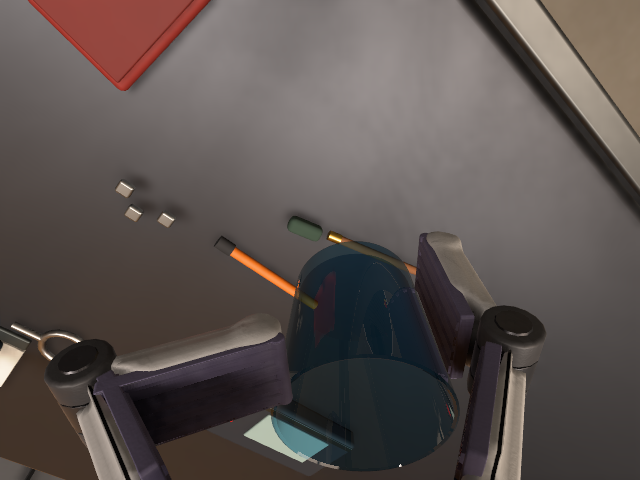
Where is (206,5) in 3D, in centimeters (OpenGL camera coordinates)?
(-9.8, 20.3, -33.4)

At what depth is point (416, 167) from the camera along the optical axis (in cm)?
41.2

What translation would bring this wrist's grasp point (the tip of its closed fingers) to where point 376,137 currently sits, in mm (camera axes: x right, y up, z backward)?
(56, 119, -259)

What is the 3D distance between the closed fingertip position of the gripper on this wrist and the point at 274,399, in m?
0.045

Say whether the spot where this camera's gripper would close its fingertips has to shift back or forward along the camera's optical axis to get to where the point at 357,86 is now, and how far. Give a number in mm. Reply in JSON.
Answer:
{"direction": "forward", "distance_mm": 234}

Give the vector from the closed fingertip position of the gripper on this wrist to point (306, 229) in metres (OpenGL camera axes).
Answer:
(-0.017, 0.026, -0.290)

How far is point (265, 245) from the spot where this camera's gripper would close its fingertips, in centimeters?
33.3

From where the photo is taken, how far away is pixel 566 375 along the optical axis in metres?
0.586

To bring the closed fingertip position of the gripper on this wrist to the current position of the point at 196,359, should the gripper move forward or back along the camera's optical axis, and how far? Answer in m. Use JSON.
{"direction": "back", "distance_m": 0.044}

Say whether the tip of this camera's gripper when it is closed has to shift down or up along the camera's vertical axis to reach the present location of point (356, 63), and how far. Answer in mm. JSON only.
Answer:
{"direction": "up", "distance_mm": 178}

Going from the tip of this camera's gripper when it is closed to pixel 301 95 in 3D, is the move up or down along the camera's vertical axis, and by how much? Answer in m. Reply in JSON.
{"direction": "up", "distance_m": 0.153}

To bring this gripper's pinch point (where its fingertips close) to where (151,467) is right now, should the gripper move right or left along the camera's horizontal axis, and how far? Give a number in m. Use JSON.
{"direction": "left", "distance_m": 0.032}

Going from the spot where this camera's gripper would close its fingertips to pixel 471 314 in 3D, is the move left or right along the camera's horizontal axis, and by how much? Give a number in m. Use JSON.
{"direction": "right", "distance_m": 0.037}

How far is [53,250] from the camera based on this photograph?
0.463 m

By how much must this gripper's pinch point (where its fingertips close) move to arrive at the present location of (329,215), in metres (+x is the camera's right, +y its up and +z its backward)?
(0.009, 0.042, -0.306)

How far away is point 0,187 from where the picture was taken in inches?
16.57

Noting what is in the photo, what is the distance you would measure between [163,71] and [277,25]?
115 mm

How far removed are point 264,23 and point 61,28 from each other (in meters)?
0.173

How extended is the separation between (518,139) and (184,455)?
723mm

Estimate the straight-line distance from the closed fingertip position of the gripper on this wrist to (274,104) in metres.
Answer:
0.286
